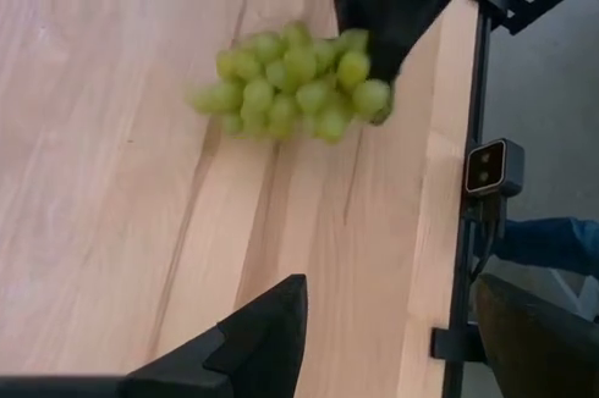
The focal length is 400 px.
How much does the wrist need to advance for the fingertips to be even with the grapes near (292, 88)? No need to be exact. Don't use digits. Answer "can't see it" if you can't see it.
Answer: One hundred seventy-two millimetres
